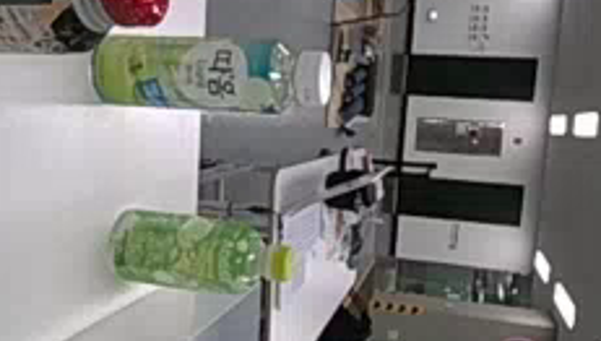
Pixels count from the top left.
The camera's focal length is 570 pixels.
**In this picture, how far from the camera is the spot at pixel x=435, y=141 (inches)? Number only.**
335

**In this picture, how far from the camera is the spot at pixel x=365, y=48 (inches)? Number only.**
218

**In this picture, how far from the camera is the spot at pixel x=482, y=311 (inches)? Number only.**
316

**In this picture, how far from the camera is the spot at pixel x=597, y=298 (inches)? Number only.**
223

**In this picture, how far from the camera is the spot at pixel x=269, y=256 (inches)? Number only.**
18

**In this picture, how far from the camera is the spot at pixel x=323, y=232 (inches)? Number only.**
69

